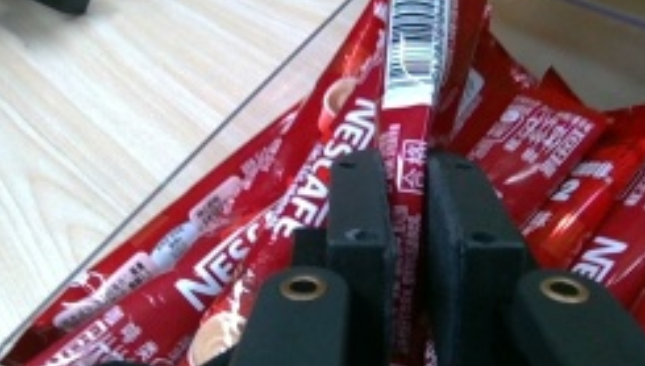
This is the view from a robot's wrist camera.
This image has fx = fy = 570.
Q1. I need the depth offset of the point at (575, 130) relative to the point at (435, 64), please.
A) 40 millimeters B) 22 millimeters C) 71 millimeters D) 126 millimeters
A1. A)

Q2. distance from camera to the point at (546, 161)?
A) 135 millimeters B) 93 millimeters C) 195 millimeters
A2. A)

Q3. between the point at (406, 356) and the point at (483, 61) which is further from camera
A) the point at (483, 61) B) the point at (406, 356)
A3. A)

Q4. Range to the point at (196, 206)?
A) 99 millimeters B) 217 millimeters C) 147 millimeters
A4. C)

